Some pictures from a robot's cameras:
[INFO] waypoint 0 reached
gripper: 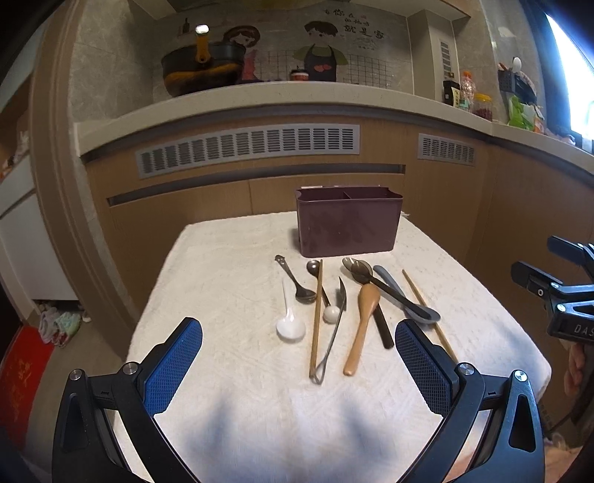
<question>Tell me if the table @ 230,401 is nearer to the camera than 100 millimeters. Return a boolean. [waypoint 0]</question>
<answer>false</answer>
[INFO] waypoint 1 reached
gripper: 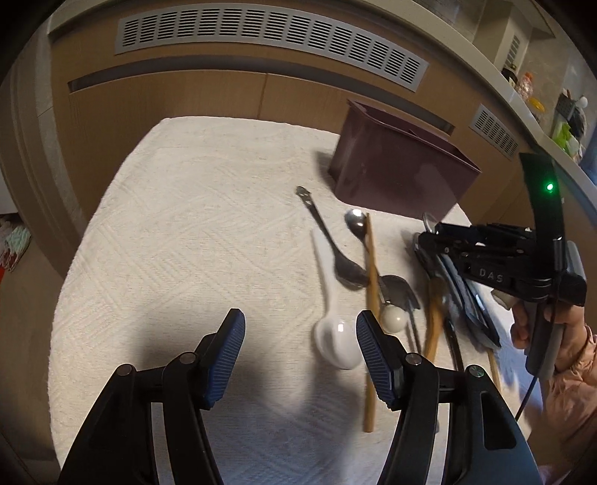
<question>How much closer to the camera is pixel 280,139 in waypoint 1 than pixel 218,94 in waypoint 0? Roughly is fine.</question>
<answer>73 millimeters</answer>
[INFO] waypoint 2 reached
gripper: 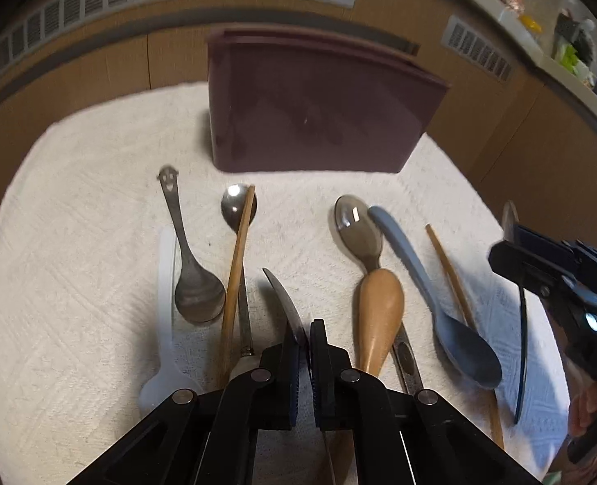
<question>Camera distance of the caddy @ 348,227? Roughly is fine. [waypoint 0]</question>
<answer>approx. 372 millimeters</answer>
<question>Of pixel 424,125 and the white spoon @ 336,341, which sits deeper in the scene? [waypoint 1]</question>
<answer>pixel 424,125</answer>
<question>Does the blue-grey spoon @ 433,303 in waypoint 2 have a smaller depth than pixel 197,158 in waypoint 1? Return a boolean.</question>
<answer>true</answer>
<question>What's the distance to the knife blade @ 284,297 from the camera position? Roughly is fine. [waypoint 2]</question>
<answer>approx. 120 millimeters</answer>
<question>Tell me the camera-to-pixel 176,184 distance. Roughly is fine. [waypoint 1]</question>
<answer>approx. 209 millimeters</answer>
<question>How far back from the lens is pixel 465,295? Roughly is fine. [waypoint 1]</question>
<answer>approx. 205 millimeters</answer>
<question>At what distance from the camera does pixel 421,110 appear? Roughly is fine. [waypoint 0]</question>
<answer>approx. 470 millimeters</answer>
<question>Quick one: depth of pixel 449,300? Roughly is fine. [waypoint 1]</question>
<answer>approx. 201 millimeters</answer>
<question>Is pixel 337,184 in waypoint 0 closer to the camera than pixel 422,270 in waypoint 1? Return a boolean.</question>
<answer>false</answer>
